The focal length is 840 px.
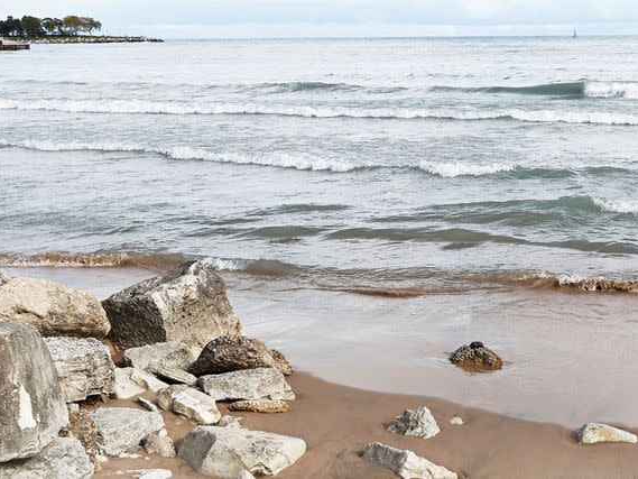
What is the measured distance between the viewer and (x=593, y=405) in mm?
5783

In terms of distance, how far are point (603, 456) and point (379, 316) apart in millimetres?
3261

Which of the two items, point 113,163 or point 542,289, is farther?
point 113,163

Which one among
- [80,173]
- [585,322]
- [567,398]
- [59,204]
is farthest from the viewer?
[80,173]

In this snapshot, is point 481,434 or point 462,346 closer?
point 481,434

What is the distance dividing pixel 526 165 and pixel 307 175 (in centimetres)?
410

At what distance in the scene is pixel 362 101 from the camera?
1167 inches

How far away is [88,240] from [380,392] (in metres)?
6.61

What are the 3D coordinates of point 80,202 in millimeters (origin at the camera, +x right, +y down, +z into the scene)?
(-3962, -614, 13865)

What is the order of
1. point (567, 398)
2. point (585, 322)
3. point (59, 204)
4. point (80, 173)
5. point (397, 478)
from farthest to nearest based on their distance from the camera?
point (80, 173), point (59, 204), point (585, 322), point (567, 398), point (397, 478)

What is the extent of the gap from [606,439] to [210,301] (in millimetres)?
3306

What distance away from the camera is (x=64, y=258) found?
10693 mm

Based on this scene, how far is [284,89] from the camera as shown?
34874 mm

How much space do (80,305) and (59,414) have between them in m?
2.15

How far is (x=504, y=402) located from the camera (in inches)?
231

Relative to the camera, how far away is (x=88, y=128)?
80.7ft

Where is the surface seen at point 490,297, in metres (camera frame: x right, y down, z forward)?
(1.76, 0.60, 8.56)

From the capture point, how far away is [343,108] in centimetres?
2766

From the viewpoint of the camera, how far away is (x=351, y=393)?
618 cm

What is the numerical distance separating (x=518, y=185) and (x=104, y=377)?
9.92 m

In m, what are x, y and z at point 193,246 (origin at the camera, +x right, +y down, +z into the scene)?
(-1.66, 0.09, 11.05)

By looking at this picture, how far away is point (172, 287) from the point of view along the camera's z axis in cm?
674
